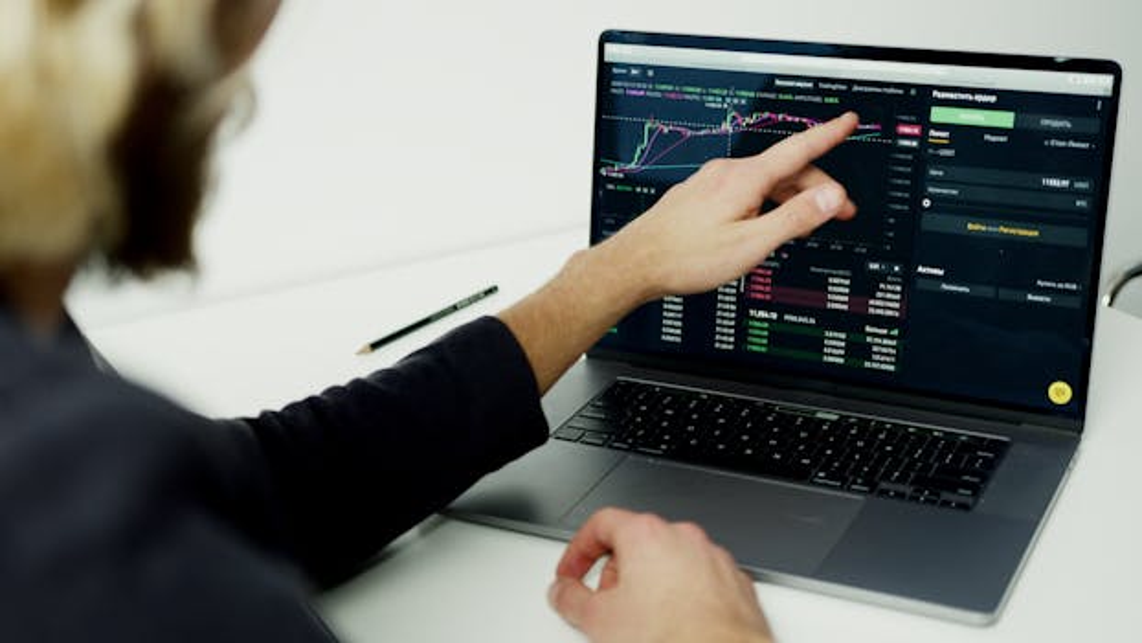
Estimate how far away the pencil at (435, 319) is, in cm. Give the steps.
Opposite edges: (357, 354), (499, 287)
True size parallel to the image plane ≈ 16.6 cm
Size in the image = √((499 - 357)² + (354 - 287)²) = 157 px
Focal length ≈ 1450 px
Distance = focal length × true size / size in the image = 1450 × 16.6 / 157 = 153.3 cm
